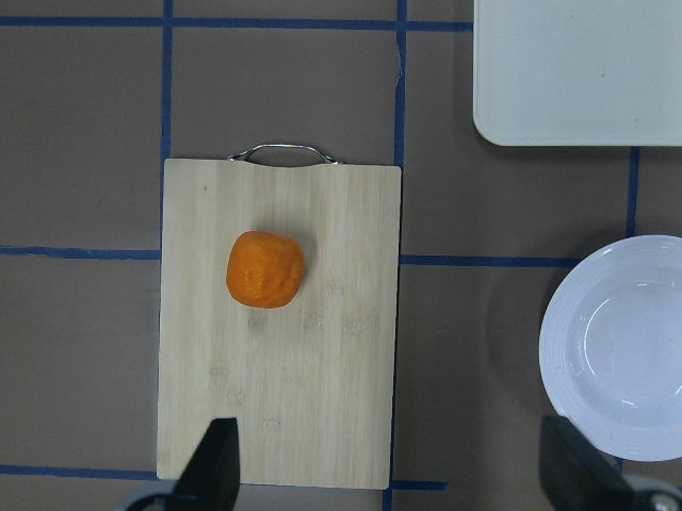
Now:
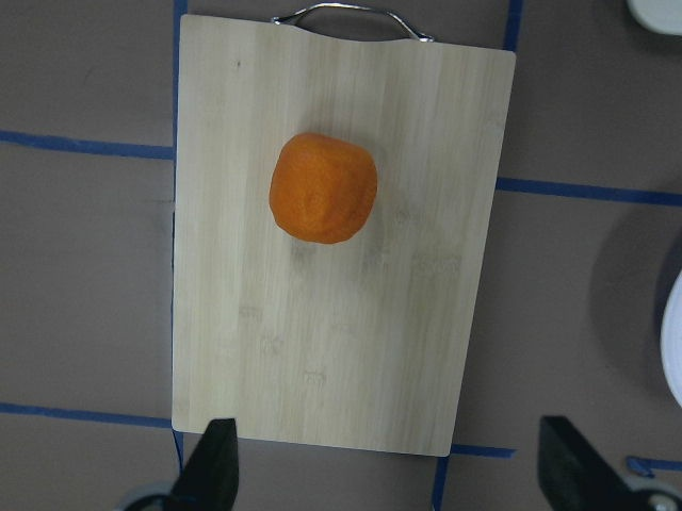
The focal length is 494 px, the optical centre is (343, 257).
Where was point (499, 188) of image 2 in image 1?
[403, 263]
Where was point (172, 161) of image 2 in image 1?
[158, 260]
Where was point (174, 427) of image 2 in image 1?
[158, 476]
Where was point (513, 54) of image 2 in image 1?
[398, 168]
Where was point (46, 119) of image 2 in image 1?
[68, 235]
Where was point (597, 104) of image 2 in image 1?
[464, 198]
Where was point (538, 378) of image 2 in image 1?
[457, 415]
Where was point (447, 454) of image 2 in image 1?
[386, 486]
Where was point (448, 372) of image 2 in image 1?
[380, 413]
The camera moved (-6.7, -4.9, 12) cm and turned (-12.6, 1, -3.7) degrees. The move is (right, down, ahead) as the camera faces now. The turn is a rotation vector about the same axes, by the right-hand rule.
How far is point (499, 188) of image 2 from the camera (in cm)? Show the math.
Same point in image 1: (403, 263)
Lens distortion: small
Without the rotation = (403, 263) rotated by (12.6, -1, 3.7) degrees = (398, 157)
Disparity in x = 398 - 499 = -101 px
Pixels from centre = 398 - 343 = 55 px
Depth = (focal length * move right - pixels from centre * move ahead) / disparity = (494 * (-6.7) - 55 * 12) / (-101) = (-3309.8 - 660) / (-101) = -3969.8 / (-101) = 39.3 cm
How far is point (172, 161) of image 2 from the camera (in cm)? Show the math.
Same point in image 1: (158, 260)
Lens distortion: small
Without the rotation = (158, 260) rotated by (12.6, -1, 3.7) degrees = (147, 137)
Disparity in x = 147 - 172 = -25 px
Pixels from centre = 147 - 343 = -196 px
Depth = (focal length * move right - pixels from centre * move ahead) / disparity = (494 * (-6.7) - (-196) * 12) / (-25) = (-3309.8 - (-2352)) / (-25) = -957.8 / (-25) = 38.3 cm
